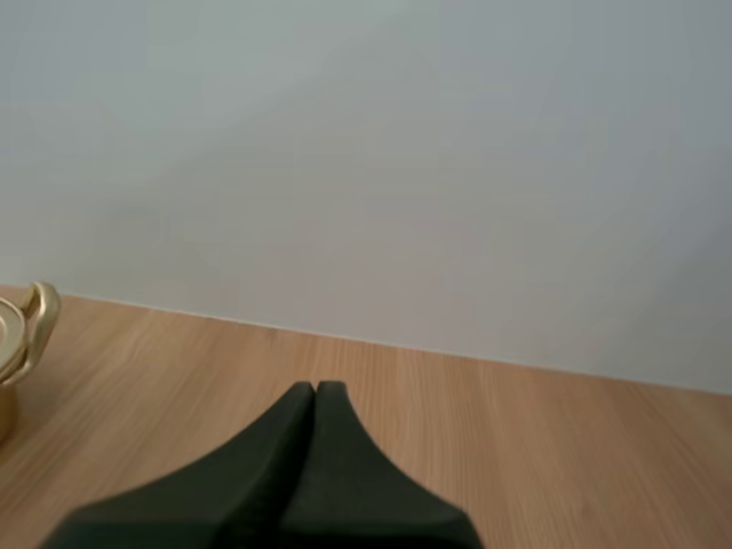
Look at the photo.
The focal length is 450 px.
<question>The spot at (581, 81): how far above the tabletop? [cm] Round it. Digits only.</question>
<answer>27</answer>
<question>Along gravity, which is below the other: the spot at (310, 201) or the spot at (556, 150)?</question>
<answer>spot at (310, 201)</answer>
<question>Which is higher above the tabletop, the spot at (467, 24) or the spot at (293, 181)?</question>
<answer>spot at (467, 24)</answer>
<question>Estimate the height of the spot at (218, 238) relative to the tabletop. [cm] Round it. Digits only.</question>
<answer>9</answer>
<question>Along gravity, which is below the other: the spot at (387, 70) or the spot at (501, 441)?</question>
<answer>spot at (501, 441)</answer>
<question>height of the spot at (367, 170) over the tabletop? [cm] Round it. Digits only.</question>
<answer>18</answer>
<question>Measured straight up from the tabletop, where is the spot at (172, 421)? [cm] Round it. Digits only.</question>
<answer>0</answer>
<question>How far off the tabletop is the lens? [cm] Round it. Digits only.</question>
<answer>27</answer>
